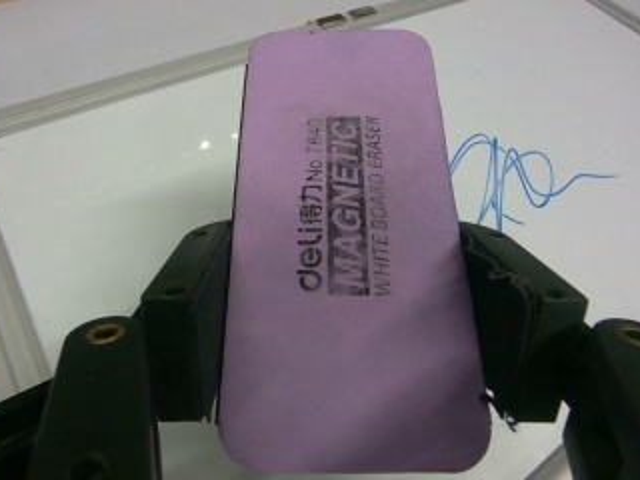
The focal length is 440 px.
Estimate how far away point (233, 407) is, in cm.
8.1
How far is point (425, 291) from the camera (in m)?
0.088
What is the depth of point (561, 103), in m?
0.264
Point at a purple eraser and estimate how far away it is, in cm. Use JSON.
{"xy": [353, 385], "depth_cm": 8.1}
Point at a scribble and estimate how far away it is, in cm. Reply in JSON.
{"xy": [507, 161], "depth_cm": 23.0}
